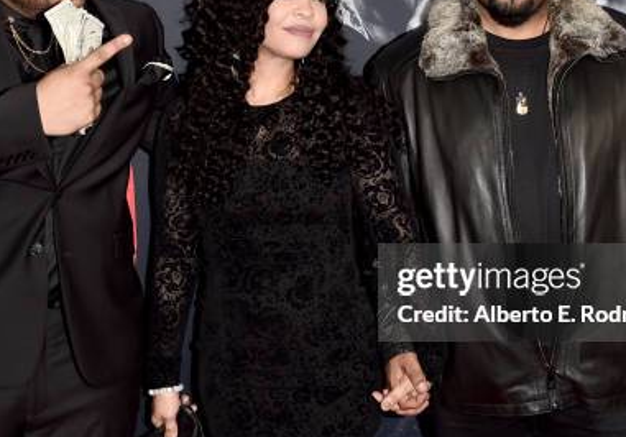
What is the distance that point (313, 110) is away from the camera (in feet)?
7.81

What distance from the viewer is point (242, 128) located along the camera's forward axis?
2389mm

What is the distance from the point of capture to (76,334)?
2422 millimetres

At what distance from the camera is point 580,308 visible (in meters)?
2.68

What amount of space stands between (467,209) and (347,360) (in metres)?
0.54

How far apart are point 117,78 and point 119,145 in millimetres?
180

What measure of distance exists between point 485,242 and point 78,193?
3.53 ft

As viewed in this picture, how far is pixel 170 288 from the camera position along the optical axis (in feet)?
8.19

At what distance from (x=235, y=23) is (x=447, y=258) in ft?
2.79

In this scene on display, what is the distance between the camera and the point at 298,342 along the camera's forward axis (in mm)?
2356

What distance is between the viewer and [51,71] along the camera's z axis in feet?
7.31

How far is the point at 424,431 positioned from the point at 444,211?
43.0 inches

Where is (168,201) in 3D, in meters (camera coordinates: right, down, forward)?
(-0.37, -0.04, 2.47)

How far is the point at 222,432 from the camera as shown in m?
2.43

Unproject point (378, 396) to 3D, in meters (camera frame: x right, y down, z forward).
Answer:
(0.17, 0.45, 2.47)

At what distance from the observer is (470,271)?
103 inches

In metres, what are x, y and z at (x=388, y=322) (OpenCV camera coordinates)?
(0.20, 0.28, 2.56)

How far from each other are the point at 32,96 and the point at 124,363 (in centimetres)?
82
